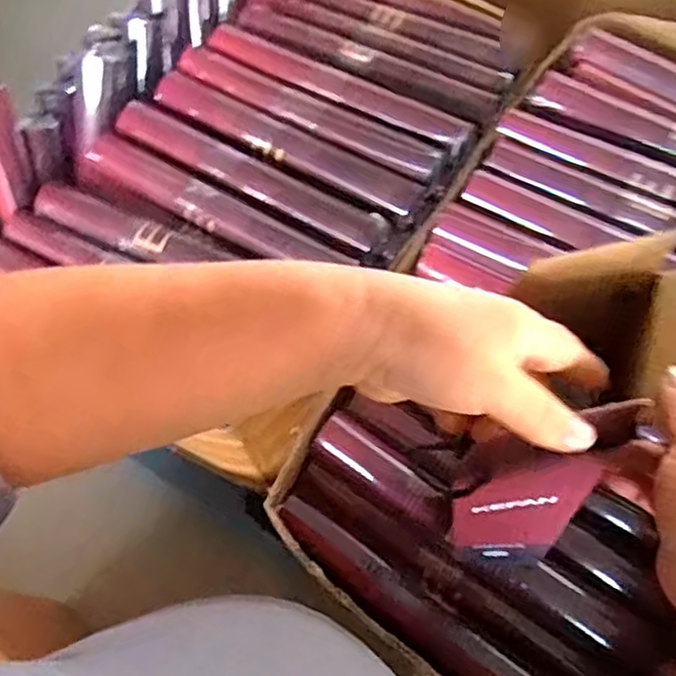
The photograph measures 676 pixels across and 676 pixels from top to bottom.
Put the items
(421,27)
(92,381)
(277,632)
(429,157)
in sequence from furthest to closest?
(421,27)
(429,157)
(92,381)
(277,632)

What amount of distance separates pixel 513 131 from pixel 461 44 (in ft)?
0.891

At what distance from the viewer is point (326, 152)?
3.404 ft

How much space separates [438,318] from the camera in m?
0.283

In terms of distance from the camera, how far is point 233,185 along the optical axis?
1.039m

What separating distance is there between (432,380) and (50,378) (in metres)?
0.159

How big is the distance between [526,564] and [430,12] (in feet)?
3.211

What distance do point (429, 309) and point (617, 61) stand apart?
104.0 cm

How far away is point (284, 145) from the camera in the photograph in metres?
1.049

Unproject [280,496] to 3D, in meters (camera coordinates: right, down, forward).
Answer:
(-0.074, 0.203, 0.856)

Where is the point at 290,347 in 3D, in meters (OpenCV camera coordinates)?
(-0.021, 0.004, 0.295)

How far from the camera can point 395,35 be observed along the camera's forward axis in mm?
1179

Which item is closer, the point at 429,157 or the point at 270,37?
the point at 429,157

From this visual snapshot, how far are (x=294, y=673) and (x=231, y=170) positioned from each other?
910 millimetres

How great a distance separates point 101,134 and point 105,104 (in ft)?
0.199

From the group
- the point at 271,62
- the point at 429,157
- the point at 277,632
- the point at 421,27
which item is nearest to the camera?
the point at 277,632

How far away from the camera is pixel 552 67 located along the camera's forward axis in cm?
112.8

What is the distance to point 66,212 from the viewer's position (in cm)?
112.1

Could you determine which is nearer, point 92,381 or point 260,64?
point 92,381

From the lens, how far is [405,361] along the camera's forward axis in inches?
11.44

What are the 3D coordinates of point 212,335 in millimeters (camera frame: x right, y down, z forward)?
(-54, -1, 286)

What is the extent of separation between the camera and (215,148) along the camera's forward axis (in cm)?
104.6

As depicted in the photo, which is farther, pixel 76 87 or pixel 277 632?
pixel 76 87
